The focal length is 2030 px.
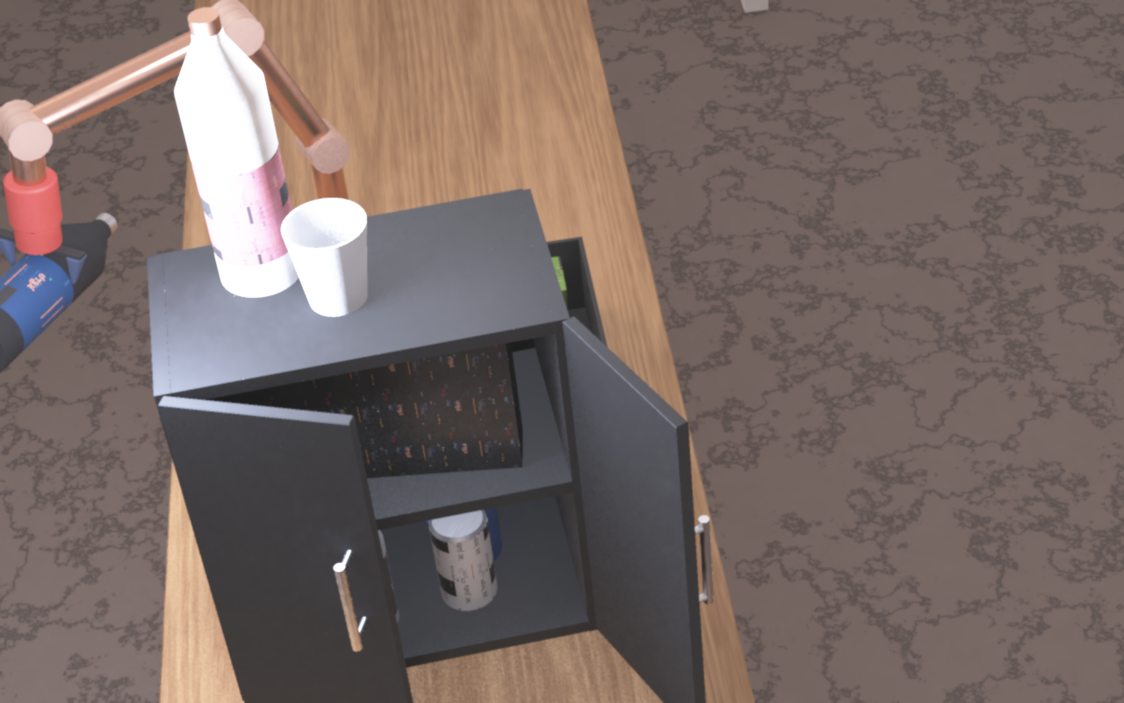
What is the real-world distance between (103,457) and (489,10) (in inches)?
41.59

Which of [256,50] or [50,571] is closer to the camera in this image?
[256,50]

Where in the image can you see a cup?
[329, 254]

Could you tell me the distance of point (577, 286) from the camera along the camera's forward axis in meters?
2.755

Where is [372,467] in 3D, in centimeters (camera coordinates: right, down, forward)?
(-20.5, 12.5, 220.2)

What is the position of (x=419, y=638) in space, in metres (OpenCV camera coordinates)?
(-0.164, 0.329, 2.331)

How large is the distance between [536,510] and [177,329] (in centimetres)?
57.5

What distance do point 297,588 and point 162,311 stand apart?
0.321 metres

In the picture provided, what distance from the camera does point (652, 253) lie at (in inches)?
155.15

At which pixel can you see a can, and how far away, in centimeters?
[464,560], 229.6 centimeters

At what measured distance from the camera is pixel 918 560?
327.3 cm

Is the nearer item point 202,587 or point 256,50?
point 202,587

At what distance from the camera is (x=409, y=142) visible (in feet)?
10.254

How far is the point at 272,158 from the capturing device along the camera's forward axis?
2029mm

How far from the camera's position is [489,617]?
7.698 feet

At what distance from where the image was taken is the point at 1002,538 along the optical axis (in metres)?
3.293

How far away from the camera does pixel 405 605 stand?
237.2 centimetres

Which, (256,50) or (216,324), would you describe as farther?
(256,50)

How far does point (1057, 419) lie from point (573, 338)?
1.691 metres
